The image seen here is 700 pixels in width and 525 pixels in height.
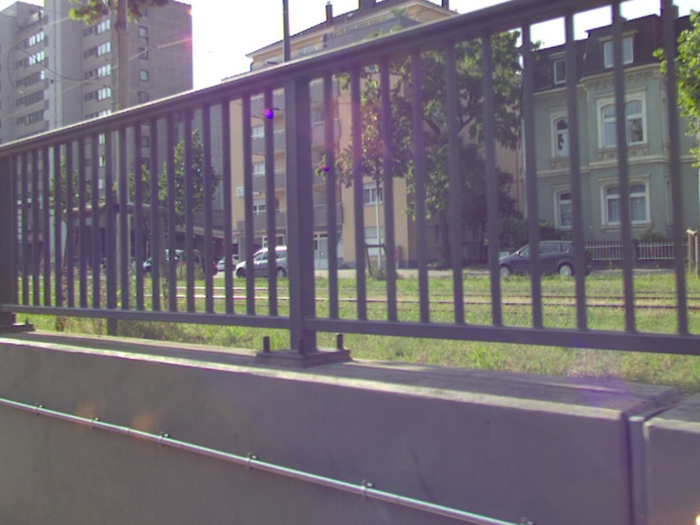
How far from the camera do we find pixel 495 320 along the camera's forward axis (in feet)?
23.9

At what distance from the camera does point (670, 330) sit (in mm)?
5748

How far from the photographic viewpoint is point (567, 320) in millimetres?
6638

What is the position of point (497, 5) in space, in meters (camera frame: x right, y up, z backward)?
(0.41, 0.69, -2.01)

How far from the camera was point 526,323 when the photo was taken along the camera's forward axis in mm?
6636

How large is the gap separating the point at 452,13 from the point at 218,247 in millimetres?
1257

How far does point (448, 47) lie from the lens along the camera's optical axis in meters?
1.95

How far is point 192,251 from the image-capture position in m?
3.02

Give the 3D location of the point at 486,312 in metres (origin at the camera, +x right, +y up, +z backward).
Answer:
(1.50, -0.52, -8.16)

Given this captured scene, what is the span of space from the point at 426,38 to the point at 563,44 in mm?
401

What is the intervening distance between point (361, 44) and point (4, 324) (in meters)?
7.95

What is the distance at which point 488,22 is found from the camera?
2.01m

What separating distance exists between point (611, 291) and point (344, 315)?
5.38m

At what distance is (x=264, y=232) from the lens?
2450 mm

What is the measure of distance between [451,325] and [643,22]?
5372 mm

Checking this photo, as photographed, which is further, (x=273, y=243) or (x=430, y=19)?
(x=273, y=243)

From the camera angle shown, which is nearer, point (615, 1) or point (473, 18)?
point (615, 1)

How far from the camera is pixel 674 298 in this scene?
9931 millimetres

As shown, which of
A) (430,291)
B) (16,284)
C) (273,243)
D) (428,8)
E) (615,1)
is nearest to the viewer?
(615,1)

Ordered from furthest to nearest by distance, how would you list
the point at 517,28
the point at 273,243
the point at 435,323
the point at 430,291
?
the point at 430,291, the point at 435,323, the point at 273,243, the point at 517,28

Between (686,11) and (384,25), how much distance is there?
0.81 meters

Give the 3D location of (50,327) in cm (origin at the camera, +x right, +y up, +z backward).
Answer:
(-301, -63, -779)

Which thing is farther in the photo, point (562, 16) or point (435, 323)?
point (435, 323)
